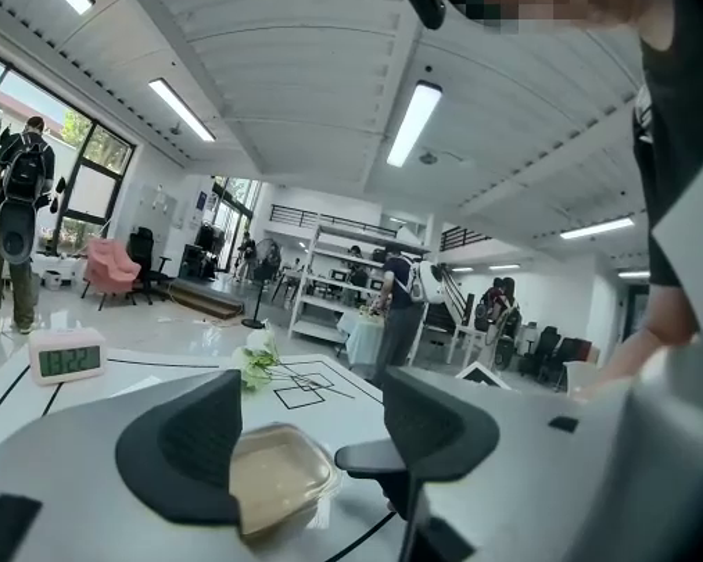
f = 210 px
Query: Give the 3D distance separating point 275,310 and point 211,197. (Unit: meters) A rough figure will do.
Result: 3.2
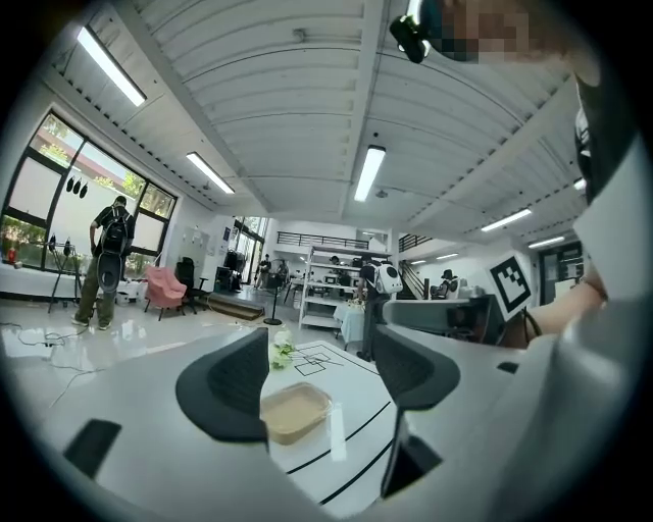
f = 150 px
Query: Give the 3D distance separating point 306,227 and the flowers at 281,352. (Unit: meters) A rough figure will do.
Result: 4.6
